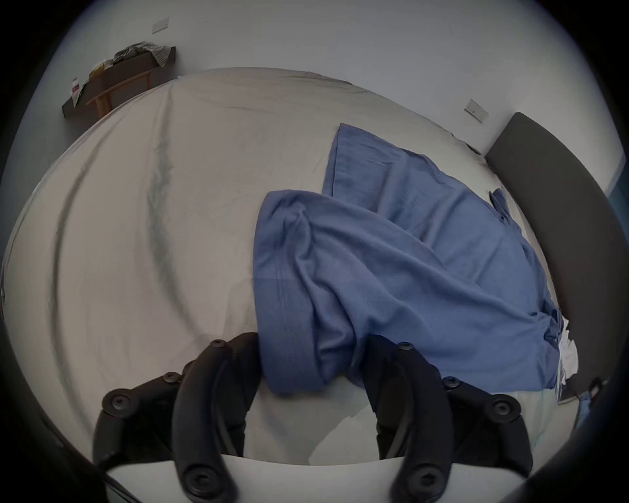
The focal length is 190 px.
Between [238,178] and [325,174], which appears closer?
[238,178]

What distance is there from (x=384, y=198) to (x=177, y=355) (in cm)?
24.6

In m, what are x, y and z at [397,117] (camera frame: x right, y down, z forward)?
(0.300, -0.482, 0.515)

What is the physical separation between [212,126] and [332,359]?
346 mm

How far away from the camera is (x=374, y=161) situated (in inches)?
9.84

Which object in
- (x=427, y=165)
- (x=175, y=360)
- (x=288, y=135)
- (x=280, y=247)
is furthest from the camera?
(x=427, y=165)

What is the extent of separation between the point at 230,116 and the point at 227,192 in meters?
0.221

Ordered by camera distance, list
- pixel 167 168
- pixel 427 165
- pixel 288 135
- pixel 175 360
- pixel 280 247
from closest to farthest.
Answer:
pixel 175 360
pixel 280 247
pixel 167 168
pixel 288 135
pixel 427 165

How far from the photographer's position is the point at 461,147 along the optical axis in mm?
663

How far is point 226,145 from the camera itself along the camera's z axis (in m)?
0.202

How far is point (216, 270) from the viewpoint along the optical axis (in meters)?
0.122

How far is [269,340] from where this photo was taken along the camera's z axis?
0.103 meters

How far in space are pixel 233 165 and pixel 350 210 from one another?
0.138 metres

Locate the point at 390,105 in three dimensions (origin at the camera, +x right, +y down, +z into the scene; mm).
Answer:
(358, -697, 659)

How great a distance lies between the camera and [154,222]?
0.127 meters

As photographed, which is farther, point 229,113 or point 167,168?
point 229,113

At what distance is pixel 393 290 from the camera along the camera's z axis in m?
0.147

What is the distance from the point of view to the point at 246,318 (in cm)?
11.1

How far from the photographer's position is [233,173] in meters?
0.176

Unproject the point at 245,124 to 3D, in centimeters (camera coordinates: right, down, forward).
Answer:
(-11.1, -20.5, 24.3)

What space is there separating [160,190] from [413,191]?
32.4 centimetres

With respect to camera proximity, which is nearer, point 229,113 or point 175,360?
point 175,360

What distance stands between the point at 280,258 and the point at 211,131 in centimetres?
24.3
